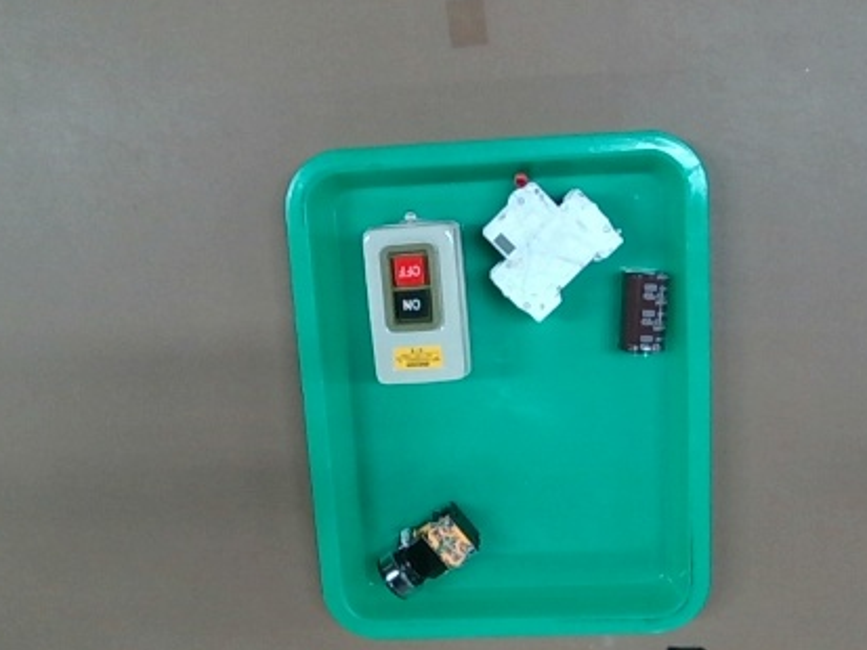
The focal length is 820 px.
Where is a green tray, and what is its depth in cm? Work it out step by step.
Position in the image: (569, 445)
Endpoints: (494, 140), (513, 635)
Size in the image = sqrt((513 - 494)^2 + (635 - 140)^2) = 495 px
True size: about 33.3 cm
Distance = focal length * true size / size in the image = 820 * 33.3 / 495 = 55.2 cm
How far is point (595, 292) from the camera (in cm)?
53.7
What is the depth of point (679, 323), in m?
0.518
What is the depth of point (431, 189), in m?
0.528
